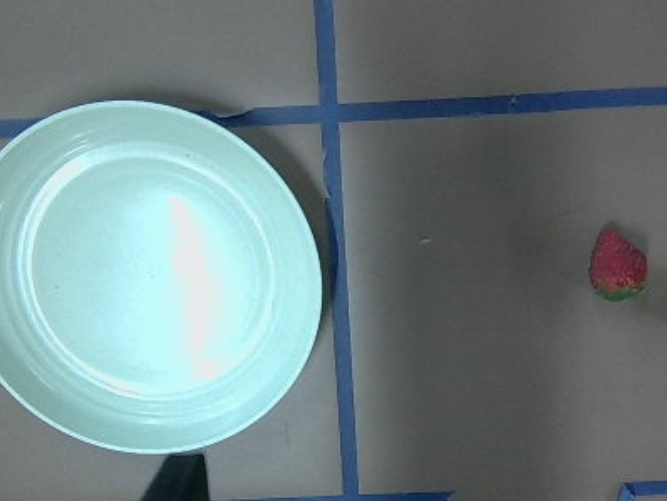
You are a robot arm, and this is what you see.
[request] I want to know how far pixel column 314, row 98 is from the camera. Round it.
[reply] about 17 inches
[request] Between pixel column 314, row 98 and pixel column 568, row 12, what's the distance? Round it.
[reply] about 6 inches
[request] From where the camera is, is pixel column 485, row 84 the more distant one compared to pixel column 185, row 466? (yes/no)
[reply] yes
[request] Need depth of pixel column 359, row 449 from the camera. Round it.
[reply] about 19 inches
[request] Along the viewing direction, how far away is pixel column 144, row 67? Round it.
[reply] about 17 inches
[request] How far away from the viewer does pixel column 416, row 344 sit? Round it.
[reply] about 18 inches
